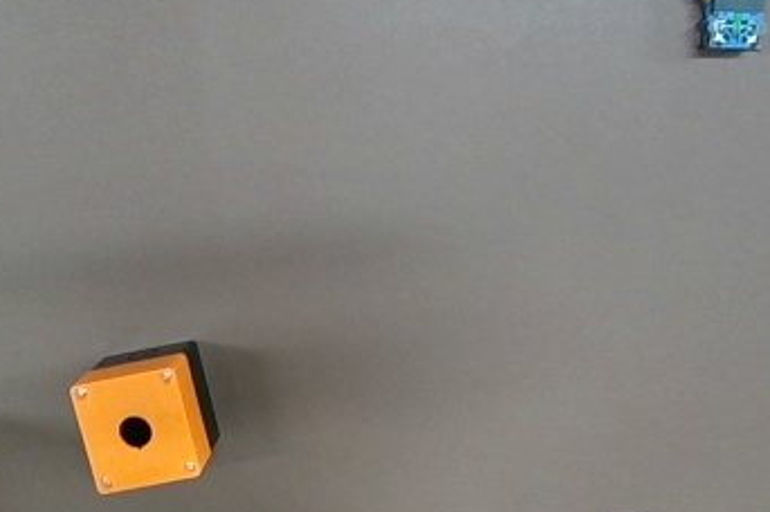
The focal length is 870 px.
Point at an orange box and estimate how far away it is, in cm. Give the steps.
Position in the image: (144, 403)
Endpoints: (130, 354), (162, 482)
Apparent span = √((162 − 130)² + (482 − 354)²) = 132 px
Physical span ≈ 8.9 cm
Distance from the camera = focal length × physical span ÷ apparent span = 870 × 8.9 ÷ 132 = 58.7 cm
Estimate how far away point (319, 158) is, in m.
0.603
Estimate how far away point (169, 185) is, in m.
0.608
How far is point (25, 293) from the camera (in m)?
0.622
